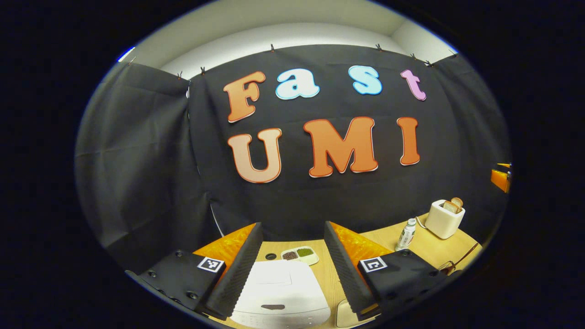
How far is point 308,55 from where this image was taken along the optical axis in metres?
0.659

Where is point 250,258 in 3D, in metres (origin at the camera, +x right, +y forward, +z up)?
(-0.036, 0.097, -0.089)

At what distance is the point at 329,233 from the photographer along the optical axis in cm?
12.9

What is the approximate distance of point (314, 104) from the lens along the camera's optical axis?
694 mm

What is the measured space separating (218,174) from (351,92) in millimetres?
984

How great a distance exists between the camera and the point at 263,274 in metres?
0.337

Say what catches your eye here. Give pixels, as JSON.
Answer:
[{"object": "white rice cooker", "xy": [279, 297]}, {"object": "pale dish", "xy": [345, 315]}, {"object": "holder", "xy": [450, 265]}]

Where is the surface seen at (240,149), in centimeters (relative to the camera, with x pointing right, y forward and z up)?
(-30.9, 82.5, 11.5)

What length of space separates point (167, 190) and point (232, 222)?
21.26 inches

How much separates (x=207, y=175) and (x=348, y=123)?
95.3cm

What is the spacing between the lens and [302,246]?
685 mm

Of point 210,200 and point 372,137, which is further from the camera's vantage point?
point 210,200

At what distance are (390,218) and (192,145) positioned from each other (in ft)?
4.585

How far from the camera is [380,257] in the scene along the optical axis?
6.4 cm

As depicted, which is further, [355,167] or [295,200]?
[295,200]

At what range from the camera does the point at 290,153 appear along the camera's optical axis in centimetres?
76.0

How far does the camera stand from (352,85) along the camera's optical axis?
2.066 ft

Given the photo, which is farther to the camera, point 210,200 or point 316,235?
point 210,200
